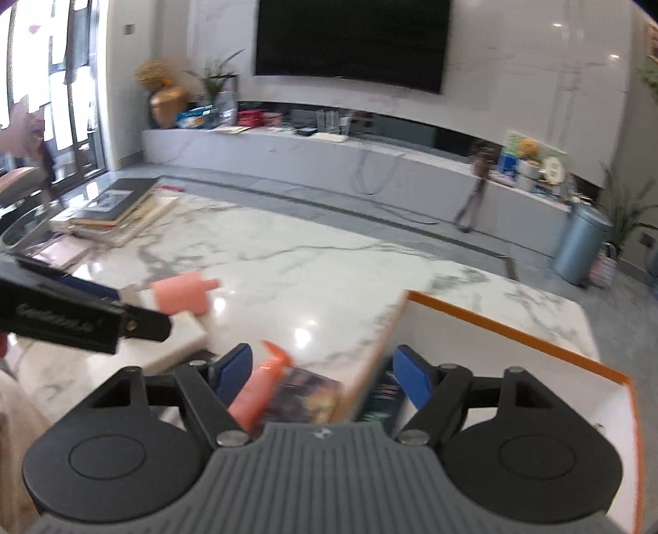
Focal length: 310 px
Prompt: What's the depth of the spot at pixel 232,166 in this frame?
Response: Approximately 195 cm.

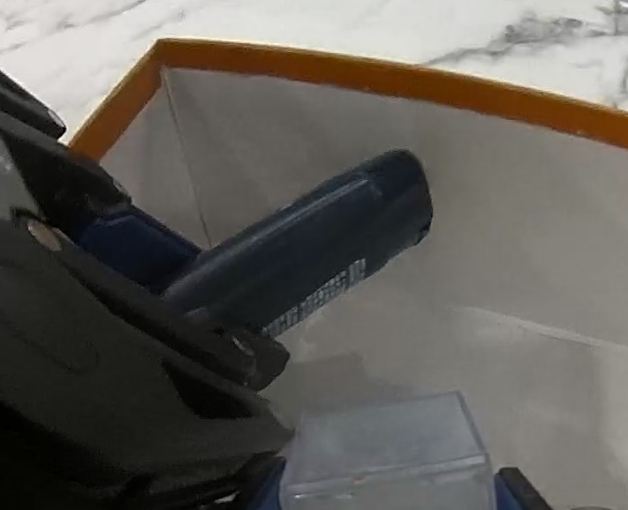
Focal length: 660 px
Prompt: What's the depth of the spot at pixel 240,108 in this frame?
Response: Approximately 22 cm.

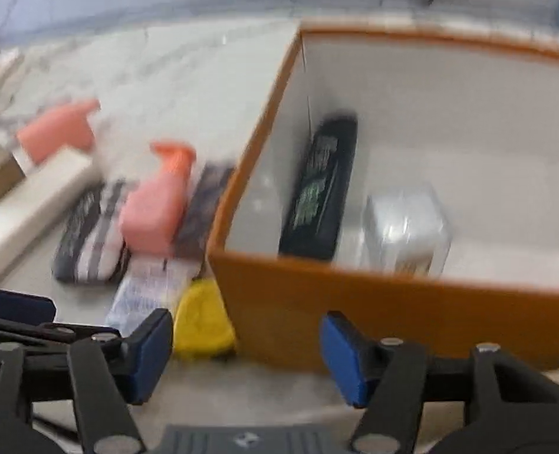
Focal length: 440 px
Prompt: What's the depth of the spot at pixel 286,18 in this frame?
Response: Approximately 58 cm.

